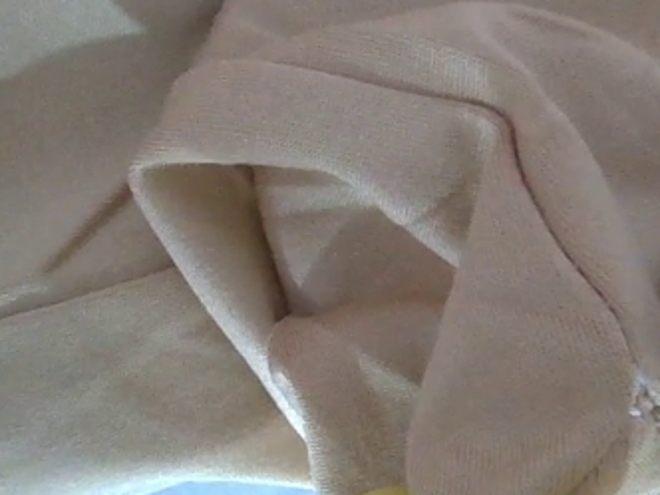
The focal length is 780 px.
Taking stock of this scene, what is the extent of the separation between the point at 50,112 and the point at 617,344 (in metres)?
0.080

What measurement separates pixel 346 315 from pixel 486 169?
26mm

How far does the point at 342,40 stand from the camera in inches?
3.66

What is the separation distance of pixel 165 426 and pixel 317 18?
0.060 m

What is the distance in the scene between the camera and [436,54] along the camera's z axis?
0.294 feet

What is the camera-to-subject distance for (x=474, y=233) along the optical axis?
8.7 cm

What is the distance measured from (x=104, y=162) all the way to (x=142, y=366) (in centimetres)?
2.9

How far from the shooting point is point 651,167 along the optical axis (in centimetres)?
9.5

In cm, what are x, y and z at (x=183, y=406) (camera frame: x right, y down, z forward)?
(-2.0, 2.2, 11.4)

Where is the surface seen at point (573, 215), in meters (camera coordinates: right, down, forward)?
(0.027, -0.004, 0.085)

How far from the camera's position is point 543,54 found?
0.310 ft

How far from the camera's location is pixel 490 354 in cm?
8.3

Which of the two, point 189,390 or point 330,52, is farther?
point 189,390

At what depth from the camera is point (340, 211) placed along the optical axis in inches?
3.83

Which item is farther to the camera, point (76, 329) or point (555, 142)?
point (76, 329)

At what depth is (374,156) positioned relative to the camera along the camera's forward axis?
9.1 cm

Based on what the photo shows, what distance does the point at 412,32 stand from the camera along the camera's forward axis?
3.57 inches

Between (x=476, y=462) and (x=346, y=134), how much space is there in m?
0.039

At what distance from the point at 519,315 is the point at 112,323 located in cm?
5.7

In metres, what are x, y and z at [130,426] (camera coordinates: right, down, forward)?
(-0.028, 0.025, 0.114)
